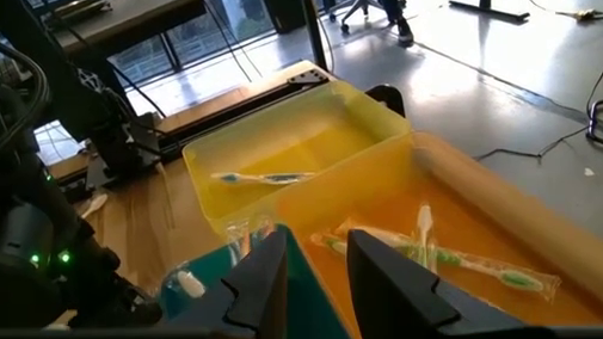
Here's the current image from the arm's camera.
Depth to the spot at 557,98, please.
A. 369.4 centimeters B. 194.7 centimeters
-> B.
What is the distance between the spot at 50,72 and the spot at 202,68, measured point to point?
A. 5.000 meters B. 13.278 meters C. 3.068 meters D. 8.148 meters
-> C.
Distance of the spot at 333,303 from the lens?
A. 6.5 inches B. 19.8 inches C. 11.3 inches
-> C.
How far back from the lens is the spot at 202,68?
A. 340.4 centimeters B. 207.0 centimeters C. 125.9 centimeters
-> A.
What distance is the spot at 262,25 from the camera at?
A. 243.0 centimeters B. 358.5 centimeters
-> B.
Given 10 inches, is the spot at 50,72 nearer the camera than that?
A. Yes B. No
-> B.
